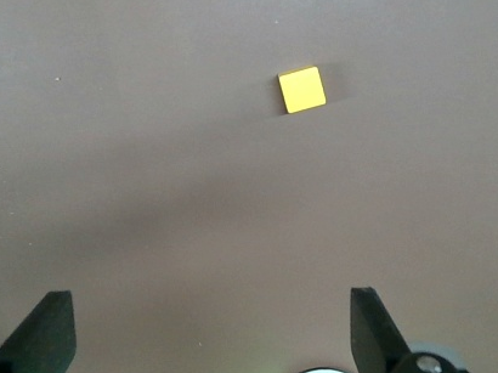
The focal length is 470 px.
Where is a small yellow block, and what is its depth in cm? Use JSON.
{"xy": [301, 88], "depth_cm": 61.3}
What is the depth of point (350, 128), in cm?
65.3
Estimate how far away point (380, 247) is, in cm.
68.5
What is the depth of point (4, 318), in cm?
74.0
